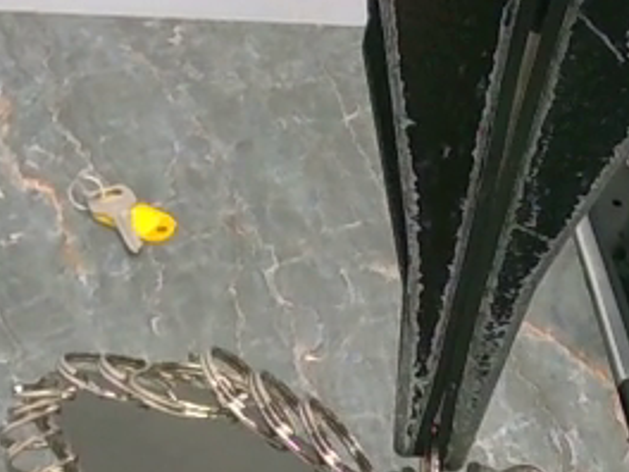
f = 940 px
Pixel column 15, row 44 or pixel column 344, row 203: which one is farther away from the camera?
Pixel column 15, row 44
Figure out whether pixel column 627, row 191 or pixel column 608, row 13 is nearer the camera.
Pixel column 608, row 13
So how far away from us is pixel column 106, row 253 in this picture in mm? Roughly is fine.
508mm
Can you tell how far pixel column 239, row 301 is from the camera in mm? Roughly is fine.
485mm
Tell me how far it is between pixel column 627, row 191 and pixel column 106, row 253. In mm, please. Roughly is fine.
293mm
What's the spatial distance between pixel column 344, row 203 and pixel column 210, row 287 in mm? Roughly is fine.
98mm
